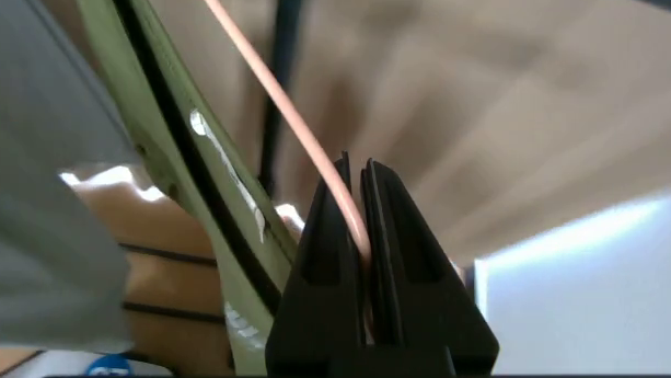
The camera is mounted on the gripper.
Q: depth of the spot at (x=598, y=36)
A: Looks like 42.6cm.
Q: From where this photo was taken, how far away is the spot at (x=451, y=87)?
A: About 53.0cm.
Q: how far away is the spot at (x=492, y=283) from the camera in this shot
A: About 107.8cm from the camera.
